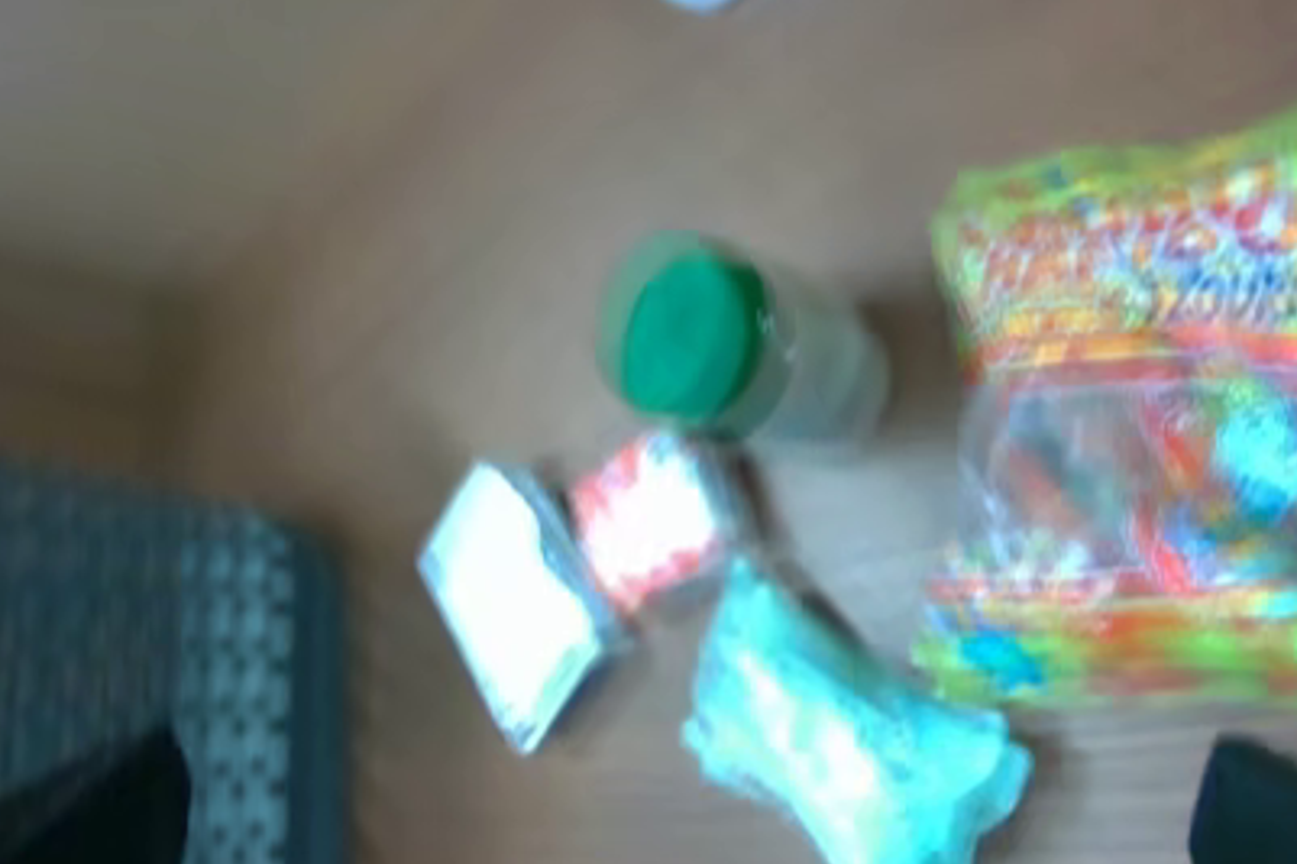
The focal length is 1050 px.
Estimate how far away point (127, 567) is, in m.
0.60
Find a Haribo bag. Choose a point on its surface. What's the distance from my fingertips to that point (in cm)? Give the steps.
Where the fingertips would meet: at (687, 779), depth ≈ 9.5 cm
Haribo bag: at (1169, 273), depth ≈ 28.9 cm
Forward = object depth − fingertip depth = 28.9 − 9.5 = 19.4 cm
Right of the fingertips ≈ 13.3 cm
Down from the fingertips ≈ -6.8 cm
Total distance = √(forward² + right² + down²) = √(19.4² + 13.3² + (-6.8)²) = 24.5 cm
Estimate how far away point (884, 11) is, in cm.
44.0
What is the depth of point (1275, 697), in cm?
28.2
